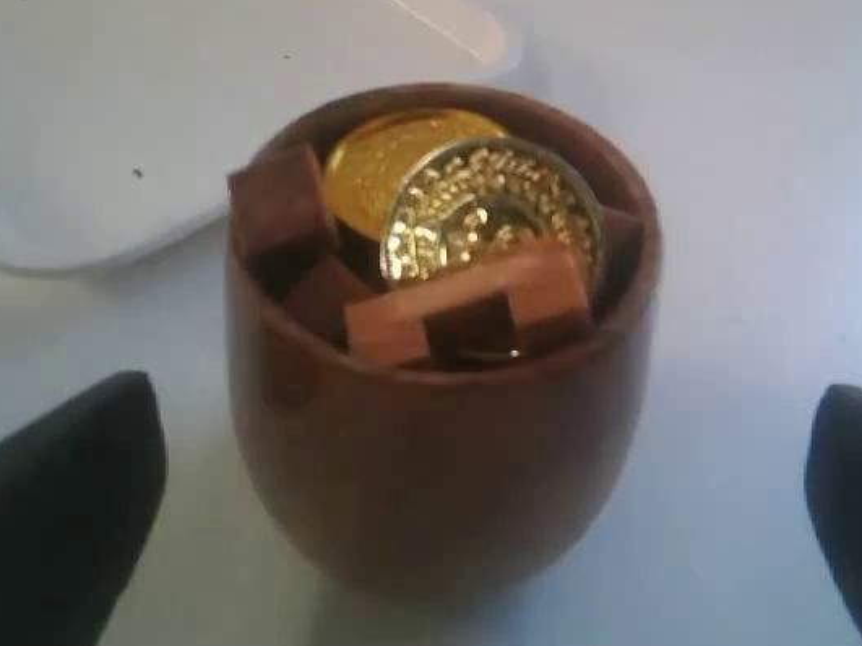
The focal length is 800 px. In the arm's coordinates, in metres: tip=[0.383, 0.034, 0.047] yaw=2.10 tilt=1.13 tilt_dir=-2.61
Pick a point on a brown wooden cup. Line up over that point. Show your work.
Brown wooden cup: pixel (419, 482)
Going straight down, the gripper lands at: (490, 471)
Gap right in the picture ~ -0.010 m
Gap up in the picture ~ -0.005 m
Picture right, in the arm's axes = (cos(yaw), sin(yaw)) = (cos(2.10), sin(2.10)) = (-0.505, 0.863)
Picture up, in the arm's axes = (-sin(yaw), cos(yaw)) = (-0.863, -0.505)
Move = gap right * picture right + gap up * picture up = -0.010 * (-0.505, 0.863) + (-0.005) * (-0.863, -0.505) = (0.009, -0.006) m
Target = tip + move = (0.383, 0.034) + (0.009, -0.006) = (0.392, 0.028) m
Distance to move = sqrt(0.009**2 + (-0.006)**2) = 0.011 m
Lined up before the move (within 0.02 m)? 0.011 < 0.02, so yes
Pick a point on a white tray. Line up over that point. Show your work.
White tray: pixel (148, 30)
Going straight down, the gripper lands at: (490, 471)
Gap right in the picture ~ -0.119 m
Gap up in the picture ~ 0.196 m
Picture right, in the arm's axes = (cos(yaw), sin(yaw)) = (cos(2.10), sin(2.10)) = (-0.505, 0.863)
Picture up, in the arm's axes = (-sin(yaw), cos(yaw)) = (-0.863, -0.505)
Move = gap right * picture right + gap up * picture up = -0.119 * (-0.505, 0.863) + 0.196 * (-0.863, -0.505) = (-0.109, -0.202) m
Target = tip + move = (0.383, 0.034) + (-0.109, -0.202) = (0.274, -0.168) m
Distance to move = sqrt((-0.109)**2 + (-0.202)**2) = 0.230 m
Lined up before the move (within 0.02 m)? 0.230 >= 0.02, so no
